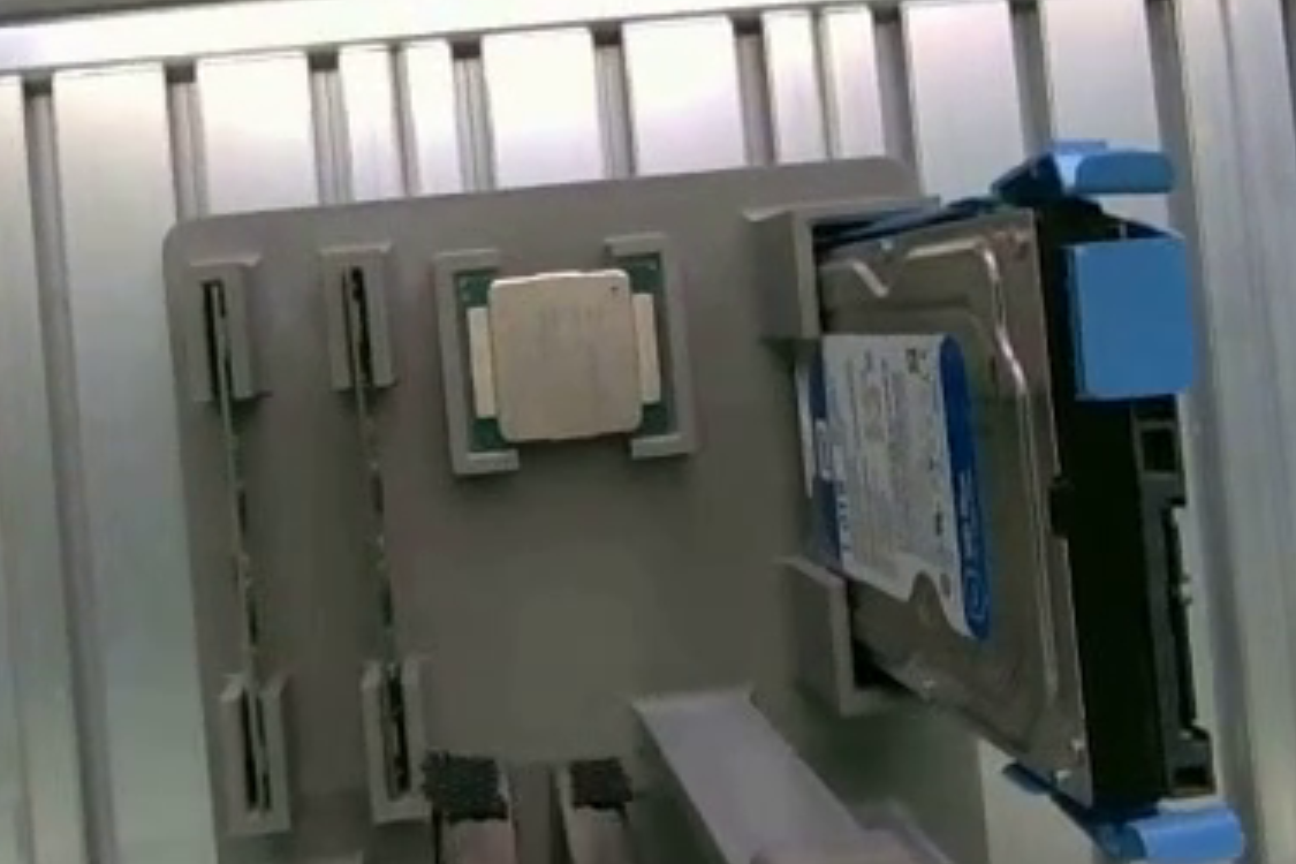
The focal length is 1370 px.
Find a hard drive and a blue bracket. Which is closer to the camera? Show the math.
Hard drive: pixel (993, 378), depth: about 24.4 cm
Blue bracket: pixel (1169, 838), depth: about 21.4 cm
Compare the depths: 21.4 < 24.4
Closer to the camera: blue bracket
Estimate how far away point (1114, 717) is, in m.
0.224
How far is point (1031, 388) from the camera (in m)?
0.231
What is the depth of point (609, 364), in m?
0.358
